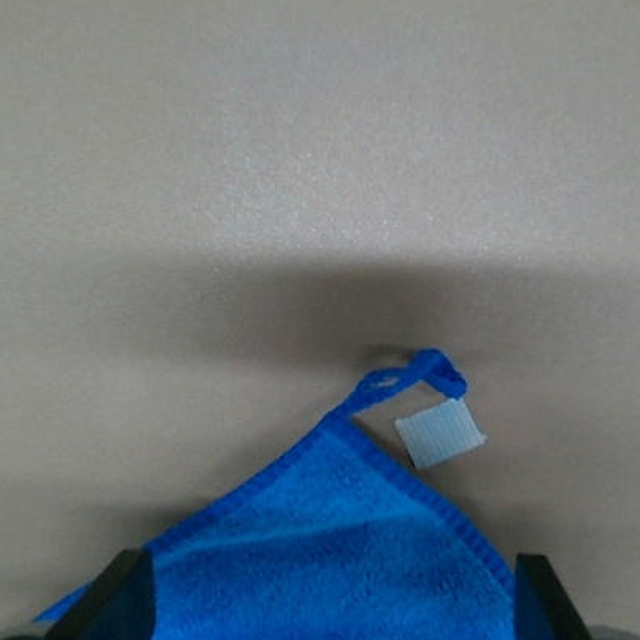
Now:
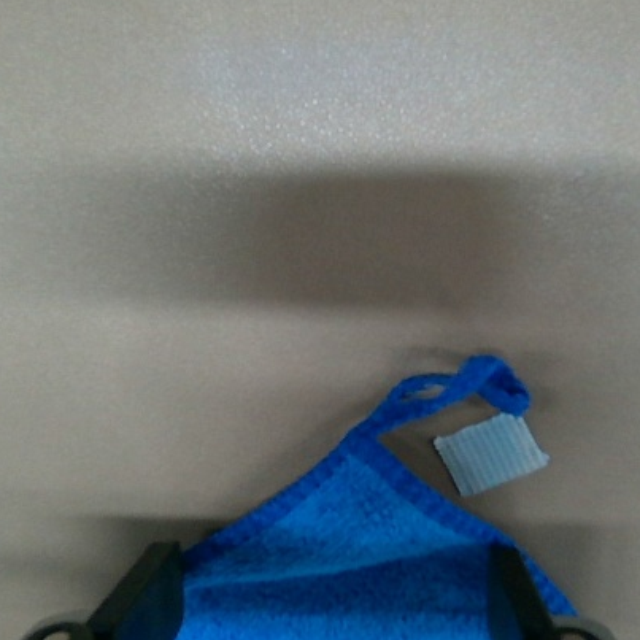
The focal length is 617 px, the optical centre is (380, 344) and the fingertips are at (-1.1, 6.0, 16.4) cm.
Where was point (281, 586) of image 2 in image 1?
[266, 546]
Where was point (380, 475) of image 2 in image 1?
[350, 446]
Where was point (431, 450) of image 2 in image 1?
[391, 428]
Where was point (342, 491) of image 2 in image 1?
[319, 460]
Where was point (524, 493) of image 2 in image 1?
[469, 467]
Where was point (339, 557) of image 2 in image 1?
[316, 516]
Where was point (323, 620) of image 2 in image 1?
[300, 575]
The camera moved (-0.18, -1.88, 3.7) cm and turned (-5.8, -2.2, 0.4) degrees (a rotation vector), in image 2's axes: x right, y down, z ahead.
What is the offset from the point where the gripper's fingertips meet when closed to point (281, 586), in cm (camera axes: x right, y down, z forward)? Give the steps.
Same point in image 1: (266, 546)
Lens distortion: small
Corrected for the turn = (266, 546) rotated by (5.8, 2.2, -0.4) degrees = (294, 478)
Disparity in y = 478 - 586 = -108 px
Pixels from centre = 478 - 344 = 134 px
Depth = (focal length * move down - pixels from centre * move ahead) / disparity = (617 * (-1.88) - 134 * 3.7) / (-108) = (-1159.96 - 495.8) / (-108) = -1655.76 / (-108) = 15.3 cm
Right of the camera = (x - centre x) * depth / focal length = (281 - 380) * 15.3 / 617 = -2.5 cm
Down from the camera = (y - centre y) * depth / focal length = (586 - 344) * 15.3 / 617 = 6.0 cm
Offset = (right, down, depth) - fingertips = (-2.5, 6.0, 15.3) - (-1.1, 6.0, 16.4) = (-1.4, 0.0, -1.1) cm
Would the fingertips close on that exact spot? yes
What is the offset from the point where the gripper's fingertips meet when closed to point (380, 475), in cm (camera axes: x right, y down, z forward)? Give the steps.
Same point in image 1: (350, 446)
Lens distortion: small
Corrected for the turn = (350, 446) rotated by (5.8, 2.2, -0.4) degrees = (374, 383)
Disparity in y = 383 - 475 = -92 px
Pixels from centre = 383 - 344 = 39 px
Depth = (focal length * move down - pixels from centre * move ahead) / disparity = (617 * (-1.88) - 39 * 3.7) / (-92) = (-1159.96 - 144.3) / (-92) = -1304.26 / (-92) = 14.2 cm
Right of the camera = (x - centre x) * depth / focal length = (380 - 380) * 14.2 / 617 = 0.0 cm
Down from the camera = (y - centre y) * depth / focal length = (475 - 344) * 14.2 / 617 = 3.0 cm
Offset = (right, down, depth) - fingertips = (0.0, 3.0, 14.2) - (-1.1, 6.0, 16.4) = (1.1, -3.0, -2.2) cm
Would the fingertips close on that exact spot? no
